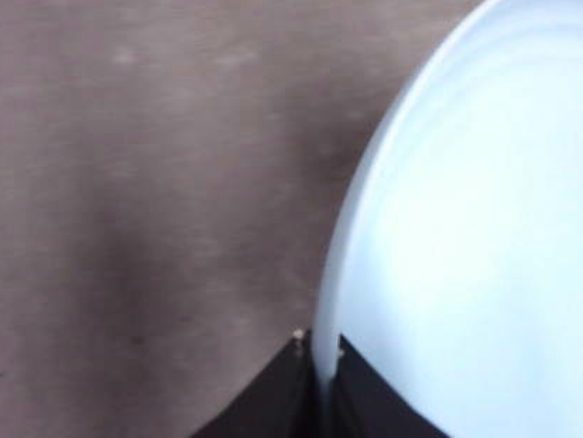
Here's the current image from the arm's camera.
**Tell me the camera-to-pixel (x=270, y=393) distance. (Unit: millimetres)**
about 101 millimeters

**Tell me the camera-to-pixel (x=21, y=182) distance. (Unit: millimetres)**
about 399 millimeters

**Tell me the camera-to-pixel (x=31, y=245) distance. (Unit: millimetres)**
about 383 millimeters

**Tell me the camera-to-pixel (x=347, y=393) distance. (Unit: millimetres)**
about 101 millimeters

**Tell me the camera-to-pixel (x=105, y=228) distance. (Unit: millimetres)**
about 392 millimeters

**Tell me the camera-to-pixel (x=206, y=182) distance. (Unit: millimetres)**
about 412 millimeters

